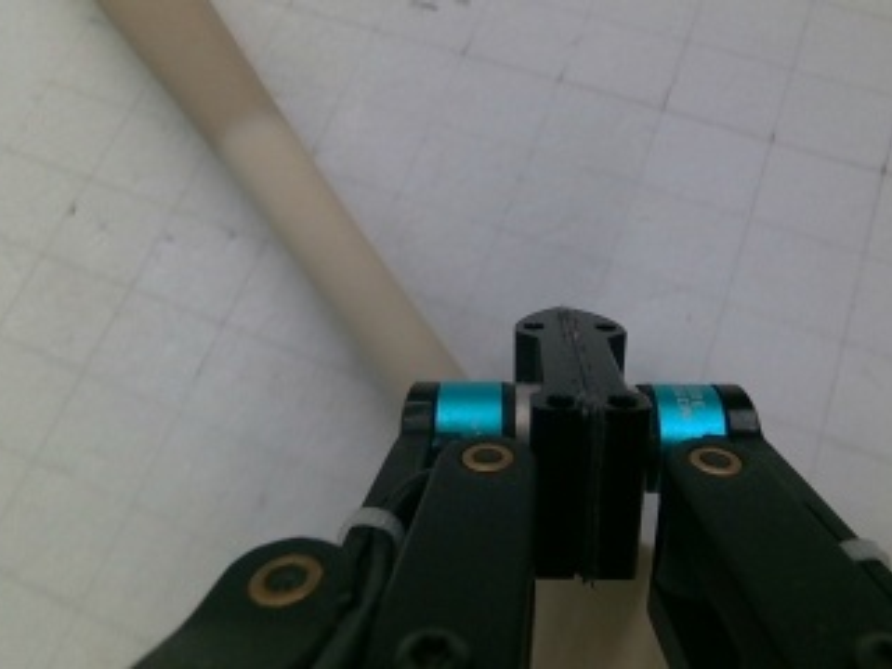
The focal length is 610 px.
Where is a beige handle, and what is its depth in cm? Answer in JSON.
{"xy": [177, 34], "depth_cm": 14.0}
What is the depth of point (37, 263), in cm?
13.4
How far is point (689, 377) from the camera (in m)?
0.118
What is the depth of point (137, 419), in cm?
12.3
